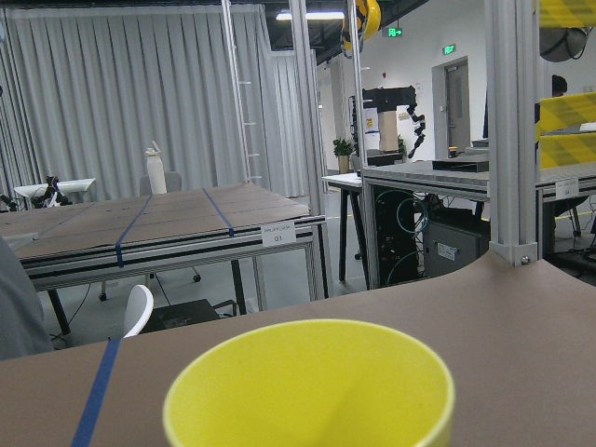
Find the depth of pixel 521,360.
278mm
How much further away from here is pixel 512,241 than pixel 449,398?
312mm
depth of pixel 515,331
314mm
Which is farther from the spot the photo was taken from, pixel 558,297 or pixel 570,24?
pixel 570,24
Range to pixel 556,337?
301mm
